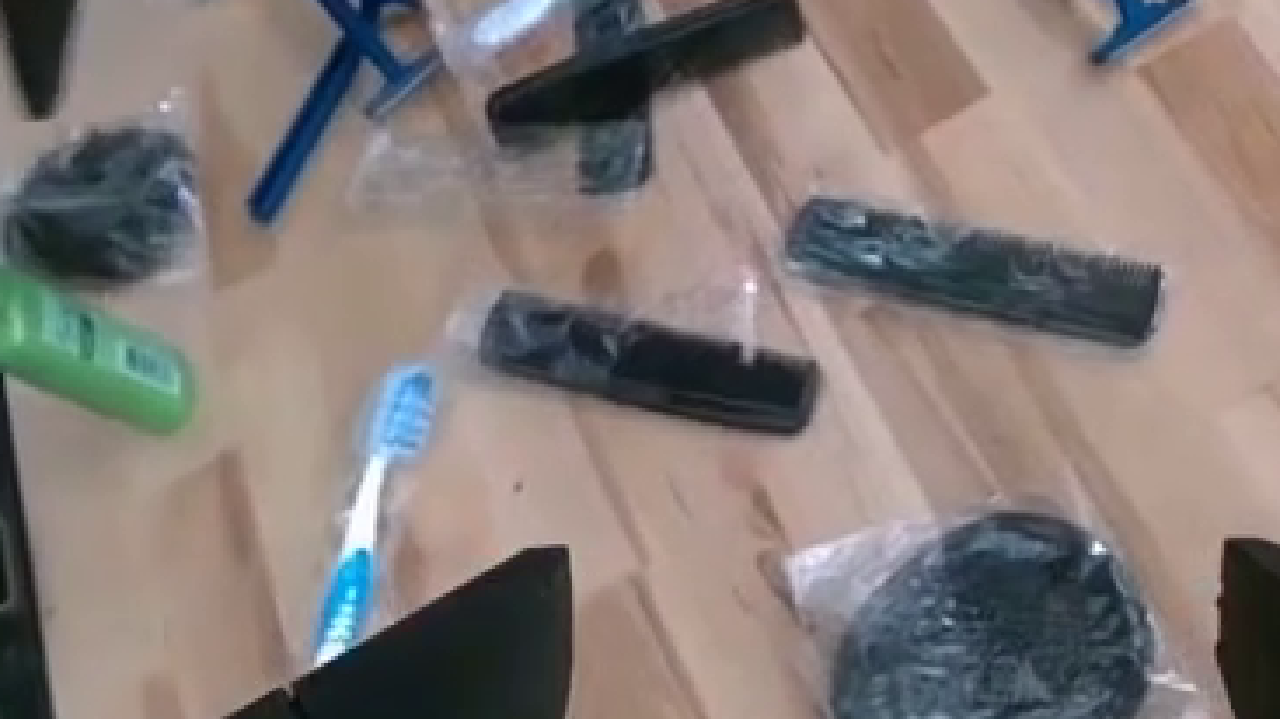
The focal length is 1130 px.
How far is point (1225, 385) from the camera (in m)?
0.342
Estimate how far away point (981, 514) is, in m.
0.347
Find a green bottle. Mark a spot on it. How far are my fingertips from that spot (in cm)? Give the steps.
Where the fingertips would meet: pixel (913, 579), depth ≈ 10.9 cm
Green bottle: pixel (61, 347), depth ≈ 38.3 cm
Ahead = object depth - fingertip depth = 38.3 - 10.9 = 27.4 cm
Right of the fingertips ≈ -26.6 cm
Down from the fingertips ≈ -3.2 cm
Total distance = √(ahead² + right² + down²) = √(27.4² + (-26.6)² + (-3.2)²) = 38.3 cm
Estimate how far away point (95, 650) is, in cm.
41.2
